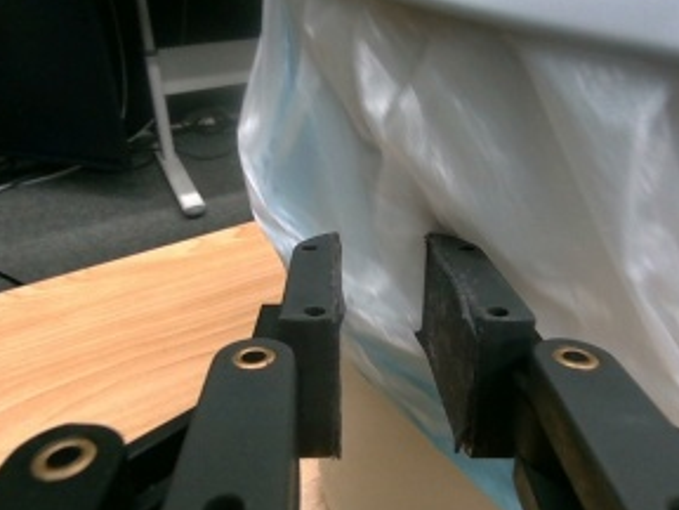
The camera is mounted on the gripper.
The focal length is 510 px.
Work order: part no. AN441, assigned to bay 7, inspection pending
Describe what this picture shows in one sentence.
A black two-jawed gripper is held open in front of a shiny, translucent whitish plastic sheet or bag, with a wood-look surface and a dark carpeted floor behind it.
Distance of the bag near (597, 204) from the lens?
10.3cm from the camera.
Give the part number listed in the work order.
AN441
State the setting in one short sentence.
It is an indoor room with a wood-look tabletop and dark grey carpet.
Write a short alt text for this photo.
Black gripper facing translucent plastic
